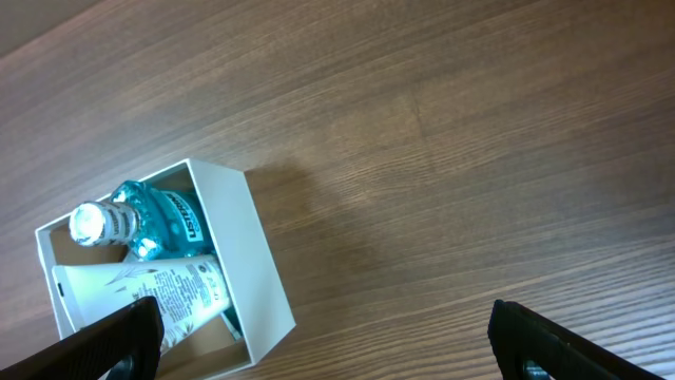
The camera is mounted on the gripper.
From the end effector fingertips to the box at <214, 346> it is 14 inches.
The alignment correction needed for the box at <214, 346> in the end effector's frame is 5 inches to the left and 10 inches down.
